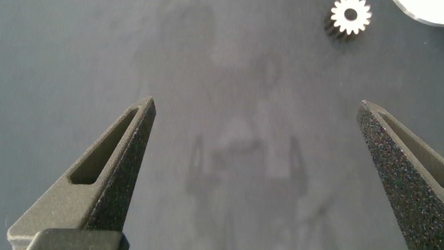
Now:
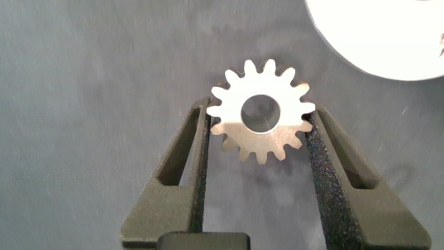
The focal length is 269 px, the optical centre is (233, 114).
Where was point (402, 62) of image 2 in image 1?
[429, 13]
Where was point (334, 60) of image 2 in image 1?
[390, 4]
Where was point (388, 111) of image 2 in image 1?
[416, 40]
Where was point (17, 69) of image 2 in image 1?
out of view
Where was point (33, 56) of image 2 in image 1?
out of view
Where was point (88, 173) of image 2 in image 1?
[233, 27]
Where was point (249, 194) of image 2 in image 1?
[325, 67]
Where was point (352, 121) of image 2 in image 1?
[394, 40]
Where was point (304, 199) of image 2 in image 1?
[357, 78]
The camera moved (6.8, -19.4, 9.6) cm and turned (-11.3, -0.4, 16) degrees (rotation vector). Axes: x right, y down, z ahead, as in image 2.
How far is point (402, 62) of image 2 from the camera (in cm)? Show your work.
Match in image 1: (429, 13)
Lens distortion: small
With the camera's turn undone = (429, 13) rotated by (11.3, 0.4, -16) degrees = (409, -113)
Disparity in y = -113 - 62 = -175 px
Pixels from centre = -113 - 114 = -227 px
Depth = (focal length · move down - pixels from centre · move ahead) / disparity = (269 · (-19.4) - (-227) · 9.6) / (-175) = (-5218.6 - (-2179.2)) / (-175) = -3039.4 / (-175) = 17.4 cm
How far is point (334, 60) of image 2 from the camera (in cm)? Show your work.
Match in image 1: (390, 4)
Lens distortion: small
With the camera's turn undone = (390, 4) rotated by (11.3, 0.4, -16) degrees = (364, -111)
Disparity in y = -111 - 60 = -171 px
Pixels from centre = -111 - 114 = -225 px
Depth = (focal length · move down - pixels from centre · move ahead) / disparity = (269 · (-19.4) - (-225) · 9.6) / (-171) = (-5218.6 - (-2160)) / (-171) = -3058.6 / (-171) = 17.9 cm
